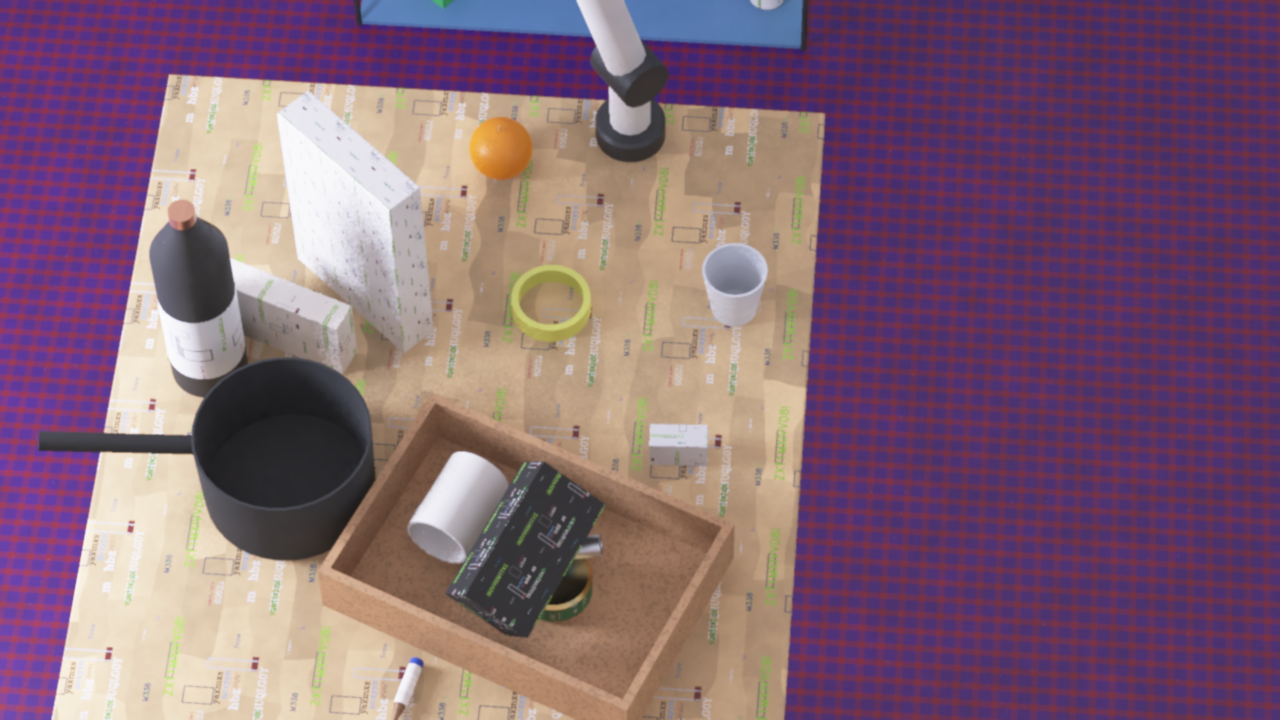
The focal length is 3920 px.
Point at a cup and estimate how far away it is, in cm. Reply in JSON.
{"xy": [734, 282], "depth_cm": 455.5}
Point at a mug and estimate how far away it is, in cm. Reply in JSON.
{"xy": [457, 507], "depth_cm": 430.7}
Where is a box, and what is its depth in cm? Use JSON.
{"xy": [294, 318], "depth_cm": 445.1}
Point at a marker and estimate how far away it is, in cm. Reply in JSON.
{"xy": [407, 686], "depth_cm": 427.0}
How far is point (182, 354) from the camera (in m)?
4.42
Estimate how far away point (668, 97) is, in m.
5.64
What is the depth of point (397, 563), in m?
4.37
